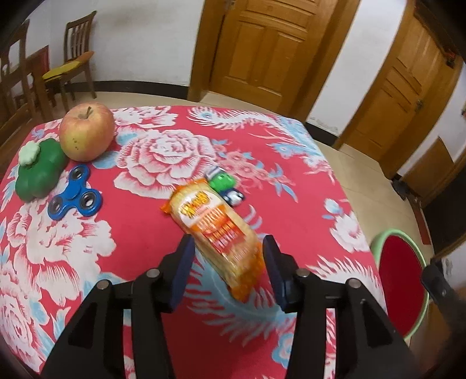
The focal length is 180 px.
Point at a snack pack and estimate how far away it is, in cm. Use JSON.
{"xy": [225, 240], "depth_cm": 12.8}
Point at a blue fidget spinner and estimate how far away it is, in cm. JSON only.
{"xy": [81, 198], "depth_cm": 13.1}
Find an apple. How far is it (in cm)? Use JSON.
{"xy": [86, 132], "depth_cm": 12.5}
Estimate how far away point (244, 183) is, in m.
0.19
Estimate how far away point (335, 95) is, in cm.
104.3
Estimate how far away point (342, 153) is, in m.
1.40
